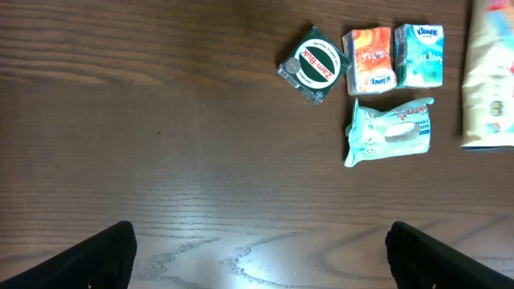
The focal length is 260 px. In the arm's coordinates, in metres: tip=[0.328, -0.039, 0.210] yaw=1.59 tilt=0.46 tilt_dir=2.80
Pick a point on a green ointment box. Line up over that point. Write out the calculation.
Green ointment box: pixel (316, 64)
Going straight down, the gripper lands at: (225, 168)
Error right in the image ≈ 0.100 m
Error up in the image ≈ 0.120 m
Image right, in the arm's axes = (cos(yaw), sin(yaw)) = (cos(1.59), sin(1.59)) = (-0.019, 1.000)
Image up, in the arm's axes = (-sin(yaw), cos(yaw)) = (-1.000, -0.019)
Move = error right × image right + error up × image up = 0.100 × (-0.019, 1.000) + 0.120 × (-1.000, -0.019) = (-0.122, 0.098) m
Goal = tip + move = (0.328, -0.039) + (-0.122, 0.098) = (0.206, 0.059) m
Length of the move = √((-0.122)² + 0.098²) = 0.156 m
Lined up before the move (within 0.02 m)? 0.156 ≥ 0.02, so no
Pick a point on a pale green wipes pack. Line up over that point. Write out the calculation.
Pale green wipes pack: pixel (389, 133)
Going straight down, the gripper lands at: (225, 168)
Error right in the image ≈ 0.187 m
Error up in the image ≈ 0.043 m
Image right, in the arm's axes = (cos(yaw), sin(yaw)) = (cos(1.59), sin(1.59)) = (-0.019, 1.000)
Image up, in the arm's axes = (-sin(yaw), cos(yaw)) = (-1.000, -0.019)
Move = error right × image right + error up × image up = 0.187 × (-0.019, 1.000) + 0.043 × (-1.000, -0.019) = (-0.047, 0.186) m
Goal = tip + move = (0.328, -0.039) + (-0.047, 0.186) = (0.281, 0.147) m
Length of the move = √((-0.047)² + 0.186²) = 0.192 m
Lined up before the move (within 0.02 m)? 0.192 ≥ 0.02, so no
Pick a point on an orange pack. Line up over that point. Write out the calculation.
Orange pack: pixel (366, 43)
Going straight down, the gripper lands at: (225, 168)
Error right in the image ≈ 0.158 m
Error up in the image ≈ 0.146 m
Image right, in the arm's axes = (cos(yaw), sin(yaw)) = (cos(1.59), sin(1.59)) = (-0.019, 1.000)
Image up, in the arm's axes = (-sin(yaw), cos(yaw)) = (-1.000, -0.019)
Move = error right × image right + error up × image up = 0.158 × (-0.019, 1.000) + 0.146 × (-1.000, -0.019) = (-0.149, 0.155) m
Goal = tip + move = (0.328, -0.039) + (-0.149, 0.155) = (0.179, 0.116) m
Length of the move = √((-0.149)² + 0.155²) = 0.215 m
Lined up before the move (within 0.02 m)? 0.215 ≥ 0.02, so no
